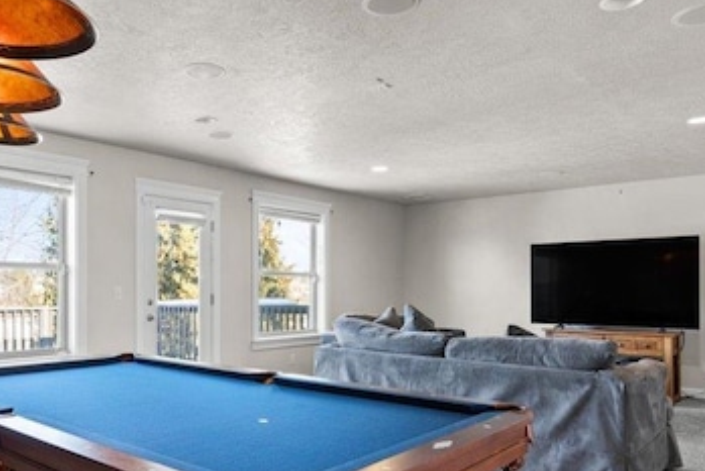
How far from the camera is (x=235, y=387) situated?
105 inches

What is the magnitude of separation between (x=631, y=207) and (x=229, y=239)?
4493 millimetres

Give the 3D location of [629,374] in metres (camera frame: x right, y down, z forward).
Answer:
(1.53, 0.79, 3.63)

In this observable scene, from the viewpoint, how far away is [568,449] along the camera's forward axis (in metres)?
3.63

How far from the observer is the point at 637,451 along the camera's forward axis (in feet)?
11.8

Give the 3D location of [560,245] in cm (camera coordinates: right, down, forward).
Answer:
(231, 13, 732)

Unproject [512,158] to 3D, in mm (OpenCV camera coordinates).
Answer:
(1435, -691, 5962)

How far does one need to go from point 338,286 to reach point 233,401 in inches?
211

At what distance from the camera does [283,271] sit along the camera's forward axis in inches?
278

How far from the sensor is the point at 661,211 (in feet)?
23.6

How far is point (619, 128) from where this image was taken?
4958mm

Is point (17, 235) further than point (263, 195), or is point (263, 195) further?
point (263, 195)

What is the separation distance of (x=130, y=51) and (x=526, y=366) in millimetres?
2881

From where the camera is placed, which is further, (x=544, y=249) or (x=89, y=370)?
(x=544, y=249)

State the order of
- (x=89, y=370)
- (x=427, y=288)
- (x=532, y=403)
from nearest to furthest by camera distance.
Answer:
(x=89, y=370), (x=532, y=403), (x=427, y=288)

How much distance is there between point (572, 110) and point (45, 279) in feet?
13.6

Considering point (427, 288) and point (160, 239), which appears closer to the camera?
point (160, 239)

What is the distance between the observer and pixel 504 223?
8.20m

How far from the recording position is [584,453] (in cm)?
358

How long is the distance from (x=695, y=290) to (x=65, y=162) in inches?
237

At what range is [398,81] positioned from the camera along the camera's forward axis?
373cm

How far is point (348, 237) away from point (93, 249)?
3657 mm

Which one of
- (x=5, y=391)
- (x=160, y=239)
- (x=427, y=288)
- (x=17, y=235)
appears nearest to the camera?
(x=5, y=391)
